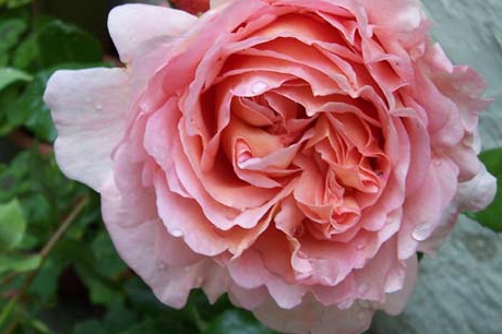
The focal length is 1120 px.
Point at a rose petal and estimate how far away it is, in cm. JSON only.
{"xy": [143, 246], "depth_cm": 26.7}
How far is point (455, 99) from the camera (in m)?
0.256
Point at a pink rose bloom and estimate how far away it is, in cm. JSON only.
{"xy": [278, 134], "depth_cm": 26.2}
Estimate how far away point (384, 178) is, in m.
0.256
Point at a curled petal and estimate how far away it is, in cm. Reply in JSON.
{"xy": [87, 120], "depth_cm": 26.6}
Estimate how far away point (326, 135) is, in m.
0.261
